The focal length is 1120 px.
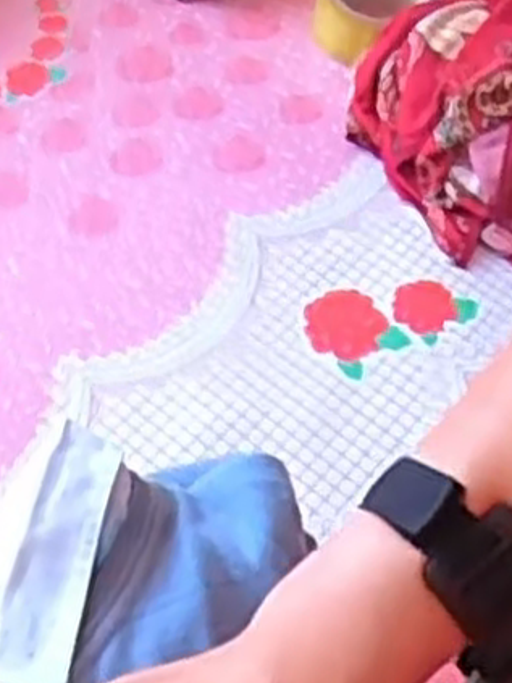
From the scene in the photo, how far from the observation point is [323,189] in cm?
82.1

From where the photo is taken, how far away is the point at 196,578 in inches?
17.63

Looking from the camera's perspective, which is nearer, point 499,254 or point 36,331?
point 36,331

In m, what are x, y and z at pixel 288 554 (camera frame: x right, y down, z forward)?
(0.012, 0.084, 0.461)

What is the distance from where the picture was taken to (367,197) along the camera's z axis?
0.817 meters

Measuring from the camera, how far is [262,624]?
1.267ft

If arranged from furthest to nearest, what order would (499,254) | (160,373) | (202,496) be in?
(499,254), (160,373), (202,496)

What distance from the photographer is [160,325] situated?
28.56 inches

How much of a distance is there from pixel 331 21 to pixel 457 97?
15.2 centimetres

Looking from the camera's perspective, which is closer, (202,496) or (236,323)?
(202,496)

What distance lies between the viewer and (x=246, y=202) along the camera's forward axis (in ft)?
2.638

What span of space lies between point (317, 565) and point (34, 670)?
0.127 meters

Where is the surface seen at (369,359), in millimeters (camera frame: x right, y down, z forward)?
(71, 10, 736)

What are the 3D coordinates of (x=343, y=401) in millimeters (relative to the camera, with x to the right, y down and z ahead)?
(53, 36, 715)

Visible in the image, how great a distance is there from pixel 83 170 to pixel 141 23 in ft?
0.559

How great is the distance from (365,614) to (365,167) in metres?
0.518

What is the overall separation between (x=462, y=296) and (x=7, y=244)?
310 millimetres

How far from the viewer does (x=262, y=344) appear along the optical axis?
2.391 feet

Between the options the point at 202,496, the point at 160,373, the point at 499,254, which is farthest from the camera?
the point at 499,254

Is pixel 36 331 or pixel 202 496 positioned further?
pixel 36 331

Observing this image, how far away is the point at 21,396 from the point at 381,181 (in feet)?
1.022

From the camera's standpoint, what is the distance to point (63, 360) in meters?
0.703

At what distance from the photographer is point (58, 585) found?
1.468ft
